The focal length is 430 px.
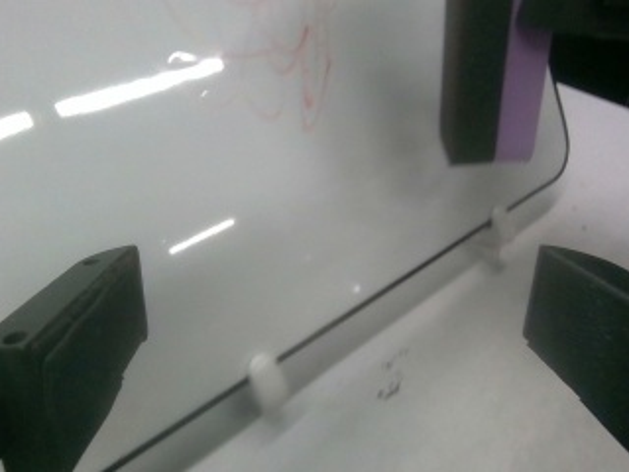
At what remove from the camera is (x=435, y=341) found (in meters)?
0.224

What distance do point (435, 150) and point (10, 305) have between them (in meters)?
0.202

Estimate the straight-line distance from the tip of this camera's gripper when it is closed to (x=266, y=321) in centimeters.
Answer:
7.0

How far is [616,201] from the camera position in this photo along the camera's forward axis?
33.3cm

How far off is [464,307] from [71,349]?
0.217 metres

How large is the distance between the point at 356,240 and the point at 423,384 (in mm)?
76

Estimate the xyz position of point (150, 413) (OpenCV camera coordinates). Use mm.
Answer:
(-59, 63, 148)

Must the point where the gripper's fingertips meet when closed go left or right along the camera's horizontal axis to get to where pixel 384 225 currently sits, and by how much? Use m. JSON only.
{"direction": "right", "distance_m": 0.030}

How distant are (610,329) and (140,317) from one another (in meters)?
0.088

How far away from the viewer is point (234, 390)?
0.547 feet

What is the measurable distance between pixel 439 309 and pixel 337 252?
0.266ft

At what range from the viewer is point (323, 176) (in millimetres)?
191

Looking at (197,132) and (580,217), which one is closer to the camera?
(197,132)

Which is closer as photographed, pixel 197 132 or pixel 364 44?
pixel 197 132

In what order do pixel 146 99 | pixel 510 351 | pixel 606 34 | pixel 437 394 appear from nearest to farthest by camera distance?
pixel 606 34 → pixel 146 99 → pixel 437 394 → pixel 510 351

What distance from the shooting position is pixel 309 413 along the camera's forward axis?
0.621ft

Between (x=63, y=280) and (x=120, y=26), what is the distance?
0.113 m

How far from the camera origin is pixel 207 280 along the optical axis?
0.527 feet

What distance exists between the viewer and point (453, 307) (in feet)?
0.793

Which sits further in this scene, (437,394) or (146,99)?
(437,394)

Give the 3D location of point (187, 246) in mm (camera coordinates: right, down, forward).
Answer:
(-47, 4, 157)

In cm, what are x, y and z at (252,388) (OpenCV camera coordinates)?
(-2.5, 6.1, 17.0)

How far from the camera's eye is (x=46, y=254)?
0.434ft

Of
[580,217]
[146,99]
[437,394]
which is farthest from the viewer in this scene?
[580,217]

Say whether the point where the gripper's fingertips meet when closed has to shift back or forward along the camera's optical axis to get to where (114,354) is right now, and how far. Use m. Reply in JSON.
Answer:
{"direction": "back", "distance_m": 0.037}

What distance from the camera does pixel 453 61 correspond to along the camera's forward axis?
0.151 m

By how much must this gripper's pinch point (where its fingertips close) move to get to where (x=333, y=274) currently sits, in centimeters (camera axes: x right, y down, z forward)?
(0.5, 1.0, 7.9)
